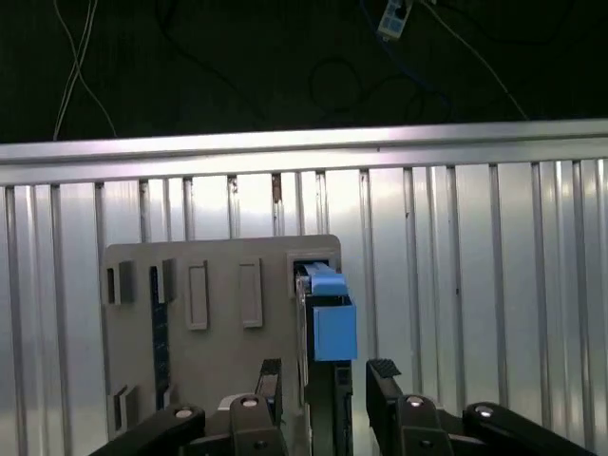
Tell me the distance from the viewpoint to the holder at pixel 218,351. Round it. Don't use digits. Answer: Thirty-three centimetres.
Judge whether the disk at pixel 328,318 lies more than 40 centimetres away from the camera. Return a boolean. Answer: False
Estimate how far the surface at 124,243 lies from the surface at 506,200 in the physical scene. Round it. Don't use digits. Answer: Thirty-five centimetres.
